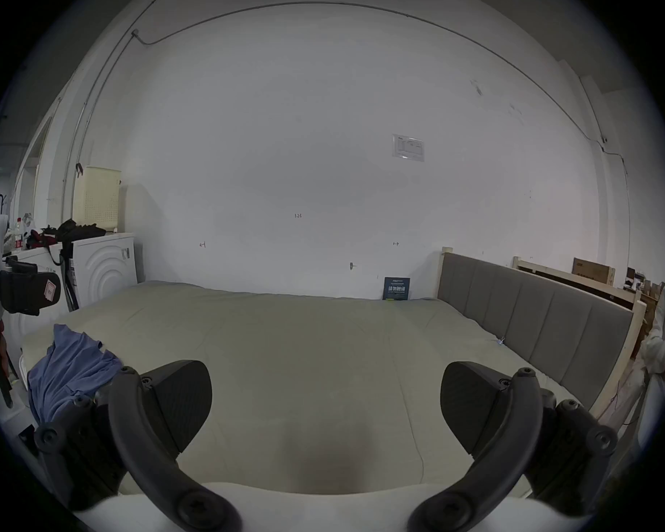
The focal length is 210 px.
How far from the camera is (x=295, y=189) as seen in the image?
1.154m

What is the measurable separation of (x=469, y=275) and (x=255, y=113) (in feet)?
5.236

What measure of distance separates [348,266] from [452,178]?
3.093 ft

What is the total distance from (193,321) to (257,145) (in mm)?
1062

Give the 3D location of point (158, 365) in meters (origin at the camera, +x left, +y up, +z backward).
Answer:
(0.496, -0.287, -0.400)

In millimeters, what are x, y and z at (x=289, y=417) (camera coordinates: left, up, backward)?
(92, -326, -359)

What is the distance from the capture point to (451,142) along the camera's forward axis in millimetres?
1118

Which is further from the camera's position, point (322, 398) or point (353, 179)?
point (353, 179)

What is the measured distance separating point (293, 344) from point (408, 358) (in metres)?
0.385

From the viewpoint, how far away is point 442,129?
1.098m

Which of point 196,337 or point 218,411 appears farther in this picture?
point 196,337

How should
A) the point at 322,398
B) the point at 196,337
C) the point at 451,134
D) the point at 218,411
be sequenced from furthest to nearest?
1. the point at 451,134
2. the point at 196,337
3. the point at 322,398
4. the point at 218,411

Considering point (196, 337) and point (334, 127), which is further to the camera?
point (334, 127)

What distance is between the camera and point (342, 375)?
517 millimetres

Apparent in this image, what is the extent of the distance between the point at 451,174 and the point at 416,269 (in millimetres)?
704

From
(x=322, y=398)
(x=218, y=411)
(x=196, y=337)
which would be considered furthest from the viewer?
(x=196, y=337)

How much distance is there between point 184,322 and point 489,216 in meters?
1.955

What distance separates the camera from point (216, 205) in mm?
1141

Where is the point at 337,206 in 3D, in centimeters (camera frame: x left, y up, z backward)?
(-3.3, 35.1, -118.4)

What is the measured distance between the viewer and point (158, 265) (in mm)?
1183

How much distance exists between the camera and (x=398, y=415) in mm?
376

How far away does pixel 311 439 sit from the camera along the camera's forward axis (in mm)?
310

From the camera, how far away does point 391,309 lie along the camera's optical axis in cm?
103.0
